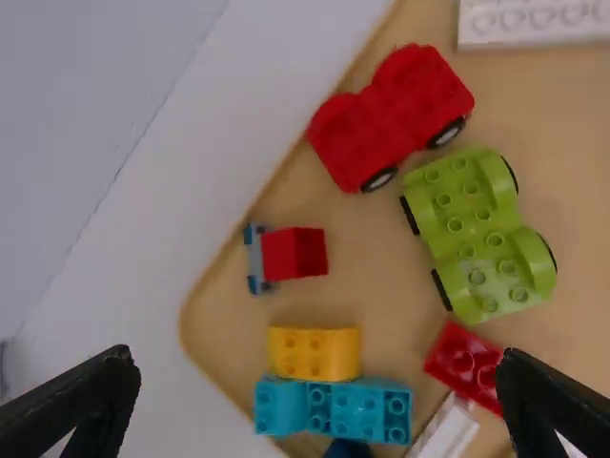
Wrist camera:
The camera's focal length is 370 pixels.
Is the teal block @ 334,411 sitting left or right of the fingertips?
Right
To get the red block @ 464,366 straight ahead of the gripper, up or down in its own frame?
Down
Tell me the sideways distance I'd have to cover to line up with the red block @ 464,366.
8.5 cm to the right
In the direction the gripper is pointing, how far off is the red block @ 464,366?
8.5 cm
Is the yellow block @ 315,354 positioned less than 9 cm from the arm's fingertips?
No
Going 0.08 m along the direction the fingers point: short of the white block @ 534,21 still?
Yes
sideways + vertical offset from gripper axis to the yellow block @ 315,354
0.1 cm to the right, then 10.3 cm down
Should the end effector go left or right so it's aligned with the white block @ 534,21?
Right
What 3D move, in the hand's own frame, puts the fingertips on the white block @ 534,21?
13.1 cm to the right, then 8.9 cm up, then 18.2 cm forward
